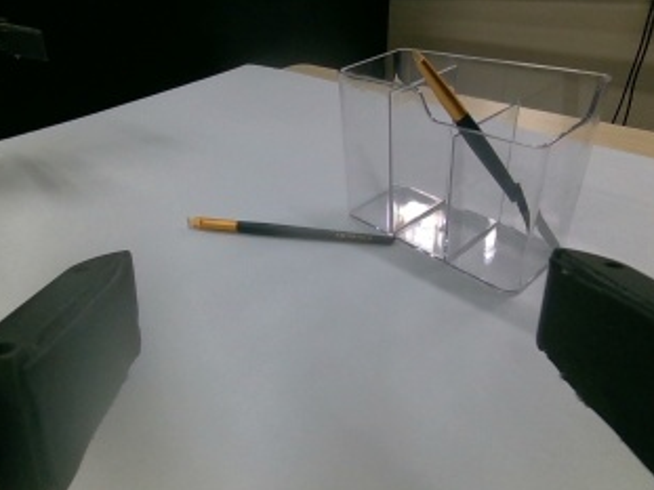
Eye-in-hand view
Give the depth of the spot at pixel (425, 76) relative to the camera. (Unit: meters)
0.207 m
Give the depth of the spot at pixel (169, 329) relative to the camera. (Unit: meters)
0.245 m
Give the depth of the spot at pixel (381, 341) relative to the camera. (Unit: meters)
0.227 m
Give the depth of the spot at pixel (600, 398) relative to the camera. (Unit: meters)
0.078 m
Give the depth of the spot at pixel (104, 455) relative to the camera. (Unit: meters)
0.186 m
